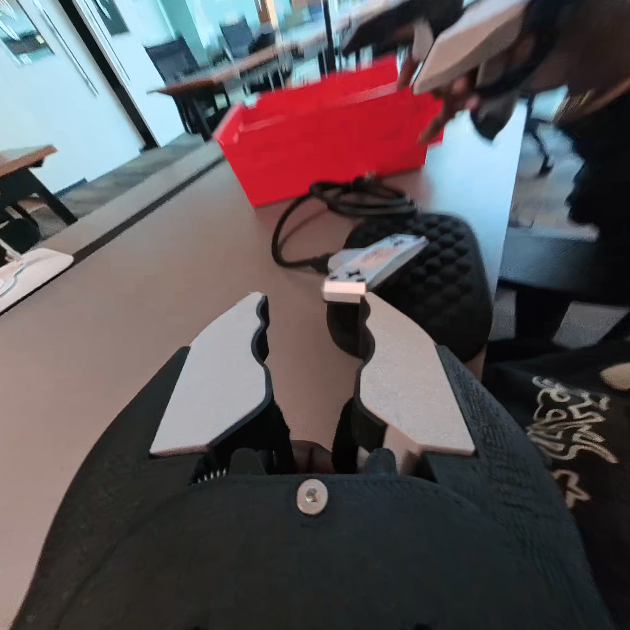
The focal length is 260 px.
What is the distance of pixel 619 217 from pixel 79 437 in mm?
514

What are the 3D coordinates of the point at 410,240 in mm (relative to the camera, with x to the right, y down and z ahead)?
(77, -60, 215)

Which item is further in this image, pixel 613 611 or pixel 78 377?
pixel 78 377

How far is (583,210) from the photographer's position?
271 millimetres

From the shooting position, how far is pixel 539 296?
0.294 m

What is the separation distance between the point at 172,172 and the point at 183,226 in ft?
1.096

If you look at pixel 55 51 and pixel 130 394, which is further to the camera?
pixel 55 51

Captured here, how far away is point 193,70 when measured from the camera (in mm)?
2180

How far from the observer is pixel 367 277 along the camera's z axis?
18.0 centimetres

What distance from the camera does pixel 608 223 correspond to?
26.2 cm

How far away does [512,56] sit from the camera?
0.523 feet

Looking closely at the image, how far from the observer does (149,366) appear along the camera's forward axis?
24.5 centimetres

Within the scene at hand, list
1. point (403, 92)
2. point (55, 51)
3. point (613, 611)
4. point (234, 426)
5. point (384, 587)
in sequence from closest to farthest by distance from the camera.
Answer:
point (384, 587), point (234, 426), point (613, 611), point (403, 92), point (55, 51)

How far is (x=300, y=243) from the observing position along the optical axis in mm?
327

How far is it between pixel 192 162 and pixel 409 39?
62.6 cm

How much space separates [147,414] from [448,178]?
0.417 m

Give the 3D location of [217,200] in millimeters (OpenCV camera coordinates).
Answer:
(-174, -205, 473)

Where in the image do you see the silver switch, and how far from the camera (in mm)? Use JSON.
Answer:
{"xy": [371, 263], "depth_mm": 194}
